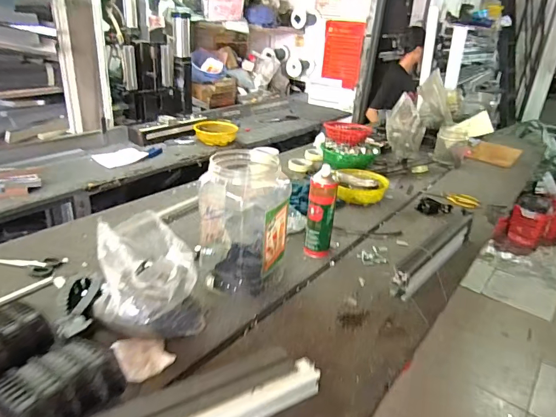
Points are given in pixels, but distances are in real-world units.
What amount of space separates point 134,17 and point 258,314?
2.042 m

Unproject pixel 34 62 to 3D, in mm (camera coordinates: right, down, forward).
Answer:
(-1143, -683, 1859)

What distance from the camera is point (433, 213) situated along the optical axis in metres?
1.361

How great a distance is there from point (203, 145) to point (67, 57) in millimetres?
825

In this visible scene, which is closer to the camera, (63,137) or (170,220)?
(170,220)

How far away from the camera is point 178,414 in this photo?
0.561 metres

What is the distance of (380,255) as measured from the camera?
105.8cm

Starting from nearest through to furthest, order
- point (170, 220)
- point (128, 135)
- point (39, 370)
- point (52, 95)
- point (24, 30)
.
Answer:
point (39, 370), point (170, 220), point (24, 30), point (52, 95), point (128, 135)

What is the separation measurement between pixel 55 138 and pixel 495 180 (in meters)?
2.144

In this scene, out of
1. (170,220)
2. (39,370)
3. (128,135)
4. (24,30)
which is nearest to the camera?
(39,370)

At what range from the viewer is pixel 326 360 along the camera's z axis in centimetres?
72.5

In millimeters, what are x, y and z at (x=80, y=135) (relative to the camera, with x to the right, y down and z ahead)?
(-1087, -400, 2180)

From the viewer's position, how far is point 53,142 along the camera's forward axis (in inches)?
81.69

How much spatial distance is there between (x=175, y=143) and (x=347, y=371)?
75.85 inches

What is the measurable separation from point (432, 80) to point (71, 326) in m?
2.197

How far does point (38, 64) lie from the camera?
6.153ft

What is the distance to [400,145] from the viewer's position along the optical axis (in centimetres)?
199.7

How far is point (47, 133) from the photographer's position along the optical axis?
6.739 feet

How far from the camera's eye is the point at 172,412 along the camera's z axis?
1.843 ft

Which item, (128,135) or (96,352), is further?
(128,135)

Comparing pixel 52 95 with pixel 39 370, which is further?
pixel 52 95

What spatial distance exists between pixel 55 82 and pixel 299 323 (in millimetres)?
1851

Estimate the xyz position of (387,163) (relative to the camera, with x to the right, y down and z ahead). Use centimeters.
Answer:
(51.4, -21.3, 186.4)
